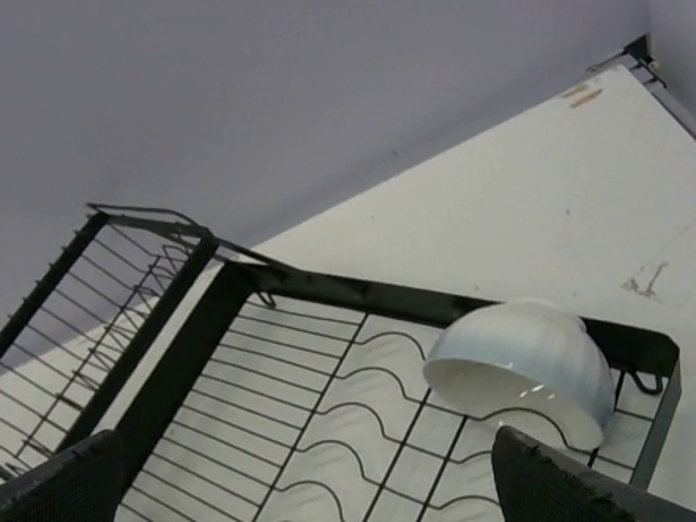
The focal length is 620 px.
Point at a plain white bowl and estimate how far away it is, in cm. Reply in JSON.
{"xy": [523, 369], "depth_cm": 33.8}
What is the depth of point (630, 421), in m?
0.39
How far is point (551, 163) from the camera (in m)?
0.57
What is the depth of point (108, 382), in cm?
49.6
